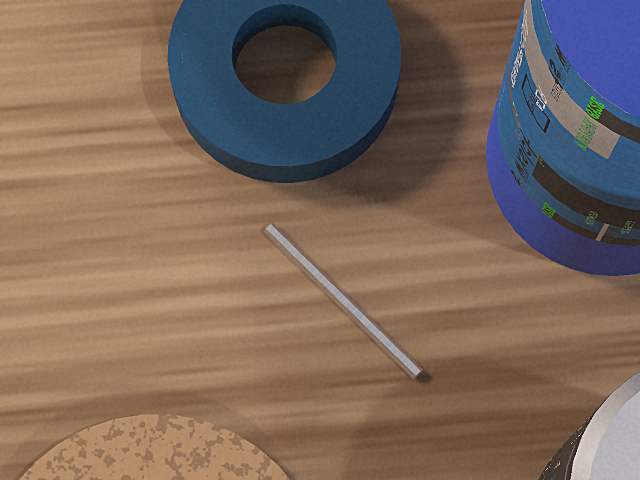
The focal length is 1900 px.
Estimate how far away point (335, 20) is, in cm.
57.7
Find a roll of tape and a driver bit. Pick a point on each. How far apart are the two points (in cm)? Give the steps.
Roll of tape: pixel (292, 128), depth ≈ 56.9 cm
Driver bit: pixel (343, 300), depth ≈ 57.2 cm
Offset in the image plane ≈ 5.4 cm
Depth offset = 57.2 − 56.9 = 0.3 cm
Straight-line distance = √(offset in the image plane² + depth offset²) = √(5.4² + 0.3²) = 5.4 cm
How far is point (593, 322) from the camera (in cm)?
57.4
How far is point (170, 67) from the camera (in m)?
0.574
